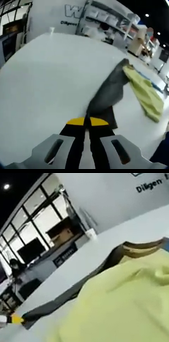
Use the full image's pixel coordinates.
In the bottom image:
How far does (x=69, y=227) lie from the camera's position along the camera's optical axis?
3075 mm

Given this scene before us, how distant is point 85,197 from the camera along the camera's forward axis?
2942mm

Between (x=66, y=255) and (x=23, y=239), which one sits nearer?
(x=66, y=255)

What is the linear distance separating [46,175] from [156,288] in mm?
4301

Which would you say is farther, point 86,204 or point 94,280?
point 86,204

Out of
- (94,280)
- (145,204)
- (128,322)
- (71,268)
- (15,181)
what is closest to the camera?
(128,322)

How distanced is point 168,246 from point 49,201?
13.819 feet

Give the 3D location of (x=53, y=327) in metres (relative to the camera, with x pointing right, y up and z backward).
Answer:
(-0.085, -0.181, -0.396)

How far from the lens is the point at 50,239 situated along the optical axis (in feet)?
15.414

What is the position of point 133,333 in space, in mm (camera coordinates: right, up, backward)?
(76, -118, -227)

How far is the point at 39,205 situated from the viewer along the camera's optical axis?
4.381 meters

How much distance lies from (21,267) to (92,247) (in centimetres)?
279.9

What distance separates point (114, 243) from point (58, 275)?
353 mm

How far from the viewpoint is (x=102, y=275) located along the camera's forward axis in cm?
49.2

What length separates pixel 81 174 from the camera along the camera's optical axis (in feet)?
9.160

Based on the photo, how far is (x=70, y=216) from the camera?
296.8cm

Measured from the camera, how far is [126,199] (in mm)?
2724
